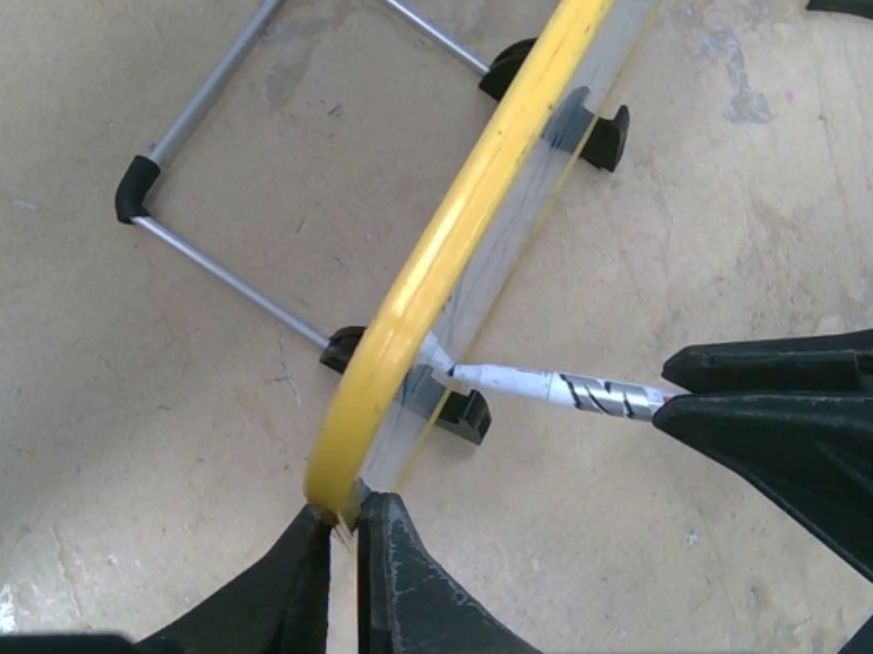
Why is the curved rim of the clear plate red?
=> The rim isn't red; it's yellow.
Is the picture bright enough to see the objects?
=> Yes, the scene is well lit and the main objects are easy to make out.
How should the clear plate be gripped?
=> Gently, by its rim.
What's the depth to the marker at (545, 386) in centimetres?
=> 20.5
